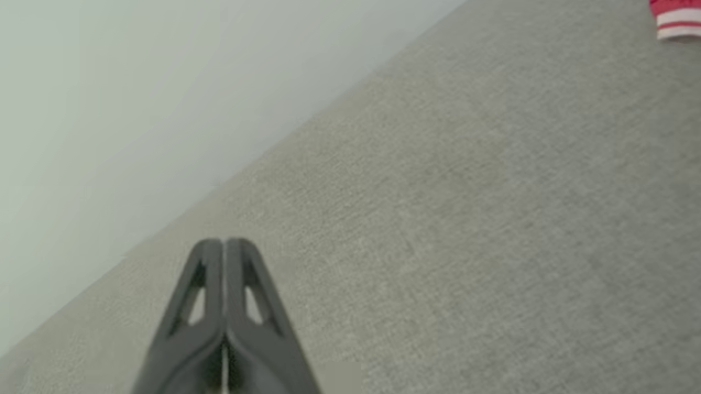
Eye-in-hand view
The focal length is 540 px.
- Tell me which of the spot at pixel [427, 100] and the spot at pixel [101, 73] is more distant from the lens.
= spot at pixel [101, 73]
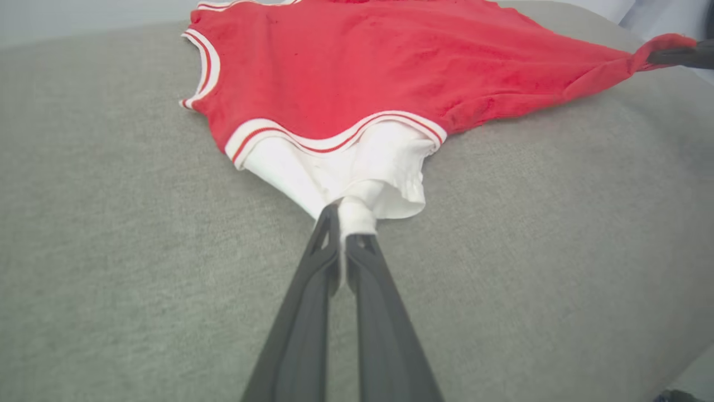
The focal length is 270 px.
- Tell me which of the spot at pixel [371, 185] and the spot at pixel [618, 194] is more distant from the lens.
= spot at pixel [618, 194]
